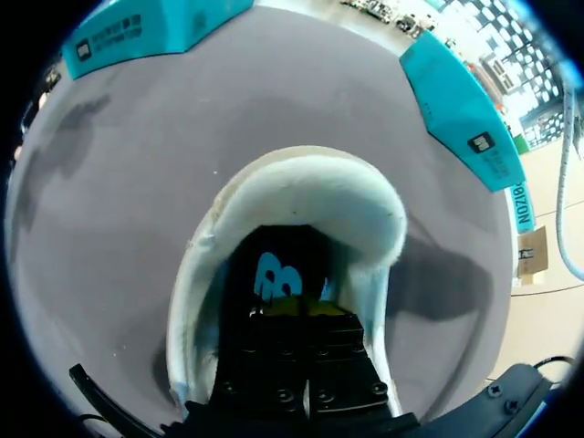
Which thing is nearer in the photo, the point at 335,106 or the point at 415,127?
the point at 335,106

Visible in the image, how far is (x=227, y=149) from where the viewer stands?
5.73 inches

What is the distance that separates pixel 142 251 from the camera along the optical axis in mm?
109

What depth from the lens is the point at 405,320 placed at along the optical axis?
0.171m

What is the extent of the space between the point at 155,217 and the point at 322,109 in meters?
0.197

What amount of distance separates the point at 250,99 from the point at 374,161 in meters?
0.148

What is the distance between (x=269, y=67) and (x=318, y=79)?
65 millimetres

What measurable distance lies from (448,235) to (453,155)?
0.635 ft

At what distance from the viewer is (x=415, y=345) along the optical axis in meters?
0.171

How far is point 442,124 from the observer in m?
0.228

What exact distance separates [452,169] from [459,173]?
3.4 cm

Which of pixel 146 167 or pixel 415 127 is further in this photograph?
pixel 415 127

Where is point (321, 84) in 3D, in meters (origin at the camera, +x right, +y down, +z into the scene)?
(0.021, -0.179, 0.197)

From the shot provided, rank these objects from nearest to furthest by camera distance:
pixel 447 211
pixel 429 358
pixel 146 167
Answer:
1. pixel 146 167
2. pixel 429 358
3. pixel 447 211

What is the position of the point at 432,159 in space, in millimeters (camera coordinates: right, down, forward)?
(205, -104, 245)

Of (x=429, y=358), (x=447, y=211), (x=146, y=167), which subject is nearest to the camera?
(x=146, y=167)

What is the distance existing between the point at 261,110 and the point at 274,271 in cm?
15.4

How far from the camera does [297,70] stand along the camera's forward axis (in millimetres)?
191

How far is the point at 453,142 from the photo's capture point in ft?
0.841

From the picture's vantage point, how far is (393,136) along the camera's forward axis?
8.61 inches

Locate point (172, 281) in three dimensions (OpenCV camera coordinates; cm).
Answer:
(-9.9, 4.2, 11.4)

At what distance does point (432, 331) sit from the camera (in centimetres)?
18.3

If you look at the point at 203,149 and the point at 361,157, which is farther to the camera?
the point at 361,157
